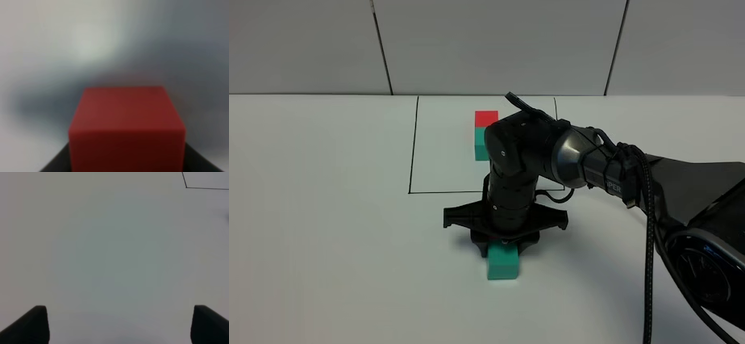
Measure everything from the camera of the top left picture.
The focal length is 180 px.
- larger camera distance the spot at (15,61) or the red cube at (127,125): The spot at (15,61)
- the spot at (118,43) depth estimate: 103 millimetres
- the spot at (208,41) depth: 99 millimetres
